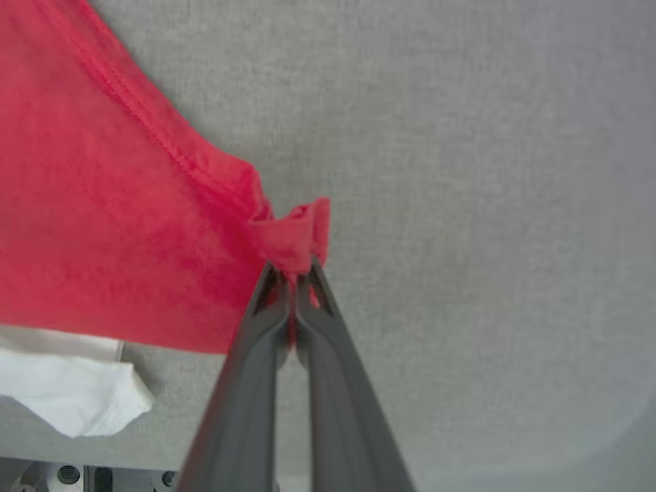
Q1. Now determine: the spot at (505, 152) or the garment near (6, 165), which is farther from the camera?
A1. the spot at (505, 152)

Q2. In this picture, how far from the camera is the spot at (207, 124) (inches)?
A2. Maybe 5.9 inches.

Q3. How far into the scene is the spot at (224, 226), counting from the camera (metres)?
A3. That's 0.162 metres.

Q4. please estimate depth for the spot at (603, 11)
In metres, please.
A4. It's roughly 0.188 metres from the lens.

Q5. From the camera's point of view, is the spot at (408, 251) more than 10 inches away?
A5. Nope.

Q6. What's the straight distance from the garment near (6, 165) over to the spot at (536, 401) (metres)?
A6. approx 0.305 metres

